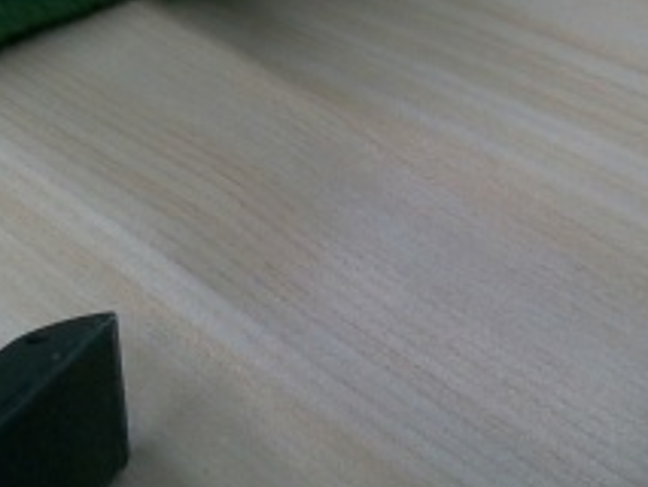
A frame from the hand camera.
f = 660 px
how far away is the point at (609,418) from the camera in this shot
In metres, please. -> 0.096 metres
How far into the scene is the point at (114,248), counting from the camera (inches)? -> 4.6 inches
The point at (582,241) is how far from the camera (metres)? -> 0.112 metres
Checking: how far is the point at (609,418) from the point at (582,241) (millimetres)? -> 31 millimetres
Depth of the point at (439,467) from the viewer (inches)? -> 3.7 inches
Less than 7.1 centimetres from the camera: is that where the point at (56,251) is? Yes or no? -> No
